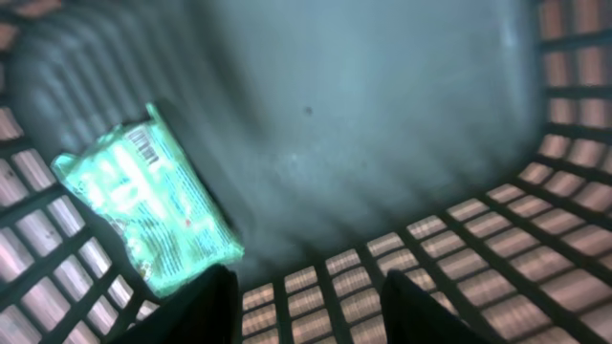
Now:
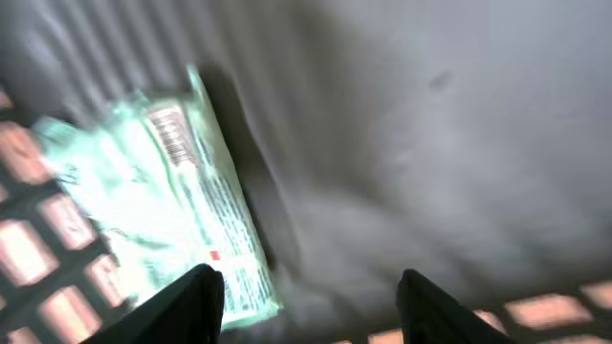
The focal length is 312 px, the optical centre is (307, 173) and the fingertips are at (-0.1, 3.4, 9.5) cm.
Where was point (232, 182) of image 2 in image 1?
[186, 170]
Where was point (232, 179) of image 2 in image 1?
[186, 168]
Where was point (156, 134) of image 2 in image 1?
[131, 146]
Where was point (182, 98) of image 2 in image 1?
[146, 122]
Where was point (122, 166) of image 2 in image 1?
[114, 174]
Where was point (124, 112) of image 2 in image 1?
[107, 137]
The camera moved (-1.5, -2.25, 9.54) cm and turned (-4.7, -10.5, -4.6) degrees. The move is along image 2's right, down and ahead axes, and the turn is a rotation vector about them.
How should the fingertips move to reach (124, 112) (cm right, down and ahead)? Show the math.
Match in image 1: (107, 137)
Lens distortion: small
Corrected for the turn = (107, 137) rotated by (4.7, 10.5, 4.6) degrees = (182, 103)
Parallax in x = 182 - 124 = 58 px
Pixels from centre = 182 - 307 = -125 px
Depth = (focal length · move right - pixels from centre · move ahead) / parallax = (312 · (-1.5) - (-125) · 9.54) / 58 = (-468 - (-1192.5)) / 58 = 724.5 / 58 = 12.5 cm
Right of the camera = (x - centre x) · depth / focal length = (124 - 307) · 12.5 / 312 = -7.3 cm
Down from the camera = (y - centre y) · depth / focal length = (112 - 173) · 12.5 / 312 = -2.4 cm
From the fingertips = (right, down, depth) - fingertips = (-7.3, -2.4, 12.5) - (-0.1, 3.4, 9.5) = (-7.2, -5.8, 3.0) cm
Between the fingers? no
